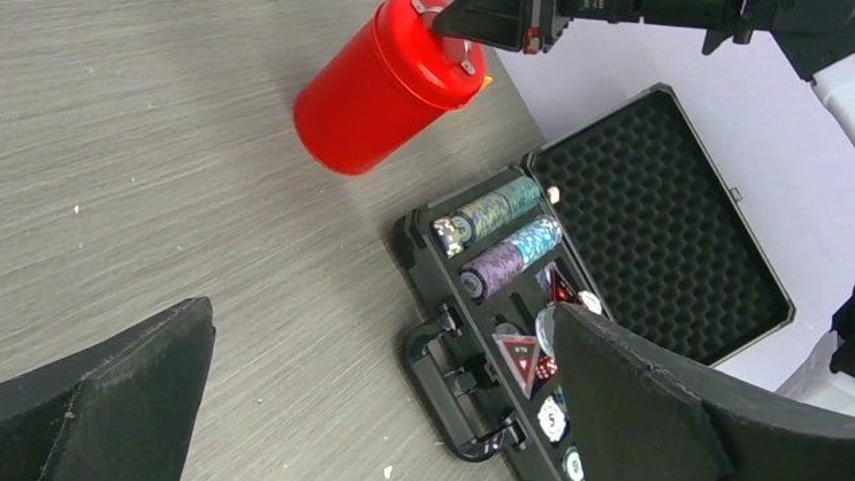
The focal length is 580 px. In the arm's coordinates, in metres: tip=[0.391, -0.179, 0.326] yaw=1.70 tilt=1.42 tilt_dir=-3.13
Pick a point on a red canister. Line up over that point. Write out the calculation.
Red canister: at (405, 75)
Spot straight below the gripper: (102, 459)
Offset right in the picture ≈ 0.132 m
Offset up in the picture ≈ 0.286 m
Picture right, in the arm's axes = (cos(yaw), sin(yaw)) = (cos(1.70), sin(1.70)) = (-0.129, 0.992)
Picture up, in the arm's axes = (-sin(yaw), cos(yaw)) = (-0.992, -0.129)
Move = offset right · picture right + offset up · picture up = 0.132 · (-0.129, 0.992) + 0.286 · (-0.992, -0.129) = (-0.301, 0.094) m
Goal = tip + move = (0.391, -0.179) + (-0.301, 0.094) = (0.090, -0.085) m
Length of the move = √((-0.301)² + 0.094²) = 0.315 m
Lined up before the move (within 0.02 m)? 0.315 ≥ 0.02, so no
